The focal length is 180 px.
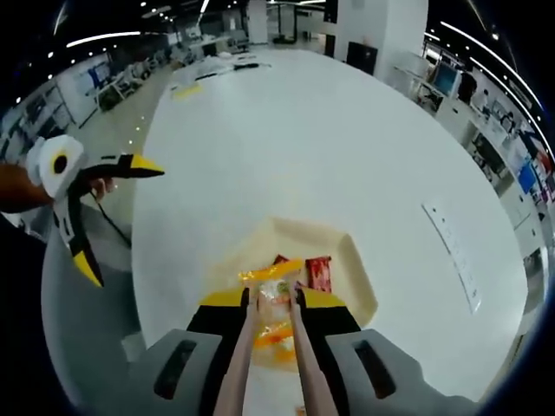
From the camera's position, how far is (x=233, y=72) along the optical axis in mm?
755

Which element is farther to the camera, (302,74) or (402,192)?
(302,74)

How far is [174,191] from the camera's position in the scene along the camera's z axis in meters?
0.33

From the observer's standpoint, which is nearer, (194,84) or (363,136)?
(363,136)

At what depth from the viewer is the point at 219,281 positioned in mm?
241

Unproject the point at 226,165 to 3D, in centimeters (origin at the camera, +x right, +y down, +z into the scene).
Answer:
(-10.0, -9.1, 36.2)

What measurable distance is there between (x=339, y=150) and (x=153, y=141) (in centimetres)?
51.4

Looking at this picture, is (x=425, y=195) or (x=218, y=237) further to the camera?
(x=425, y=195)

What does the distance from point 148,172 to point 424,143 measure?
71.9 cm

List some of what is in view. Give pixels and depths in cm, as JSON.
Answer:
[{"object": "yellow snack packet", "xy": [272, 299], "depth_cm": 11.8}, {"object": "tray", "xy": [360, 286], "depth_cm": 21.5}]

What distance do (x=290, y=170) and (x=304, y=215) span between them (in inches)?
4.02

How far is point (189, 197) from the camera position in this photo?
1.053 ft

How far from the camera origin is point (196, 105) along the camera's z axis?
0.54 meters

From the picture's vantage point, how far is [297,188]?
0.33 metres

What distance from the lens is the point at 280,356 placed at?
0.563ft

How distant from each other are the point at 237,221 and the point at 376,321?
0.27m

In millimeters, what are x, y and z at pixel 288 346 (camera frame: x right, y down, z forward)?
(15, 162, 173)

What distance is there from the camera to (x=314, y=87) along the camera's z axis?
1.968ft
